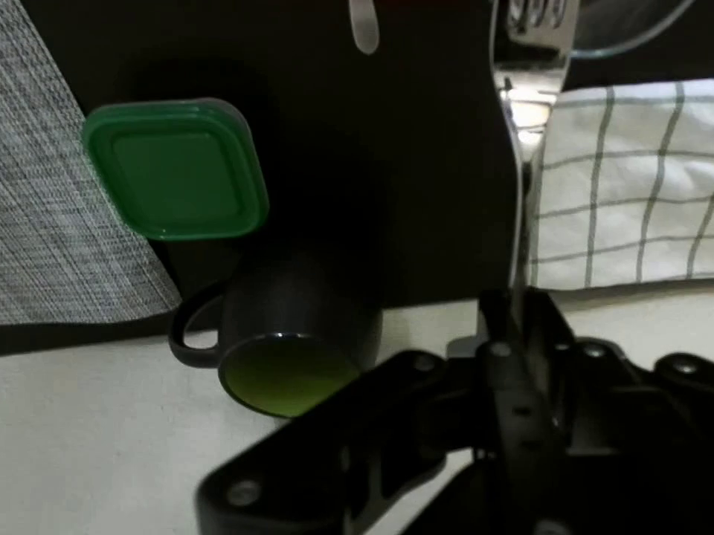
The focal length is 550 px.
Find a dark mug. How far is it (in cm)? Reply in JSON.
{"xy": [300, 324], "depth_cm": 30.2}
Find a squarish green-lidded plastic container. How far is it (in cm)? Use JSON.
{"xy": [170, 149], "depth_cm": 29.8}
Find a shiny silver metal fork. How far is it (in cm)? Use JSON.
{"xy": [534, 23], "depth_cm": 15.6}
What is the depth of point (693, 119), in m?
0.314
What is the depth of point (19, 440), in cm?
40.7
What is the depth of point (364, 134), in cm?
33.4
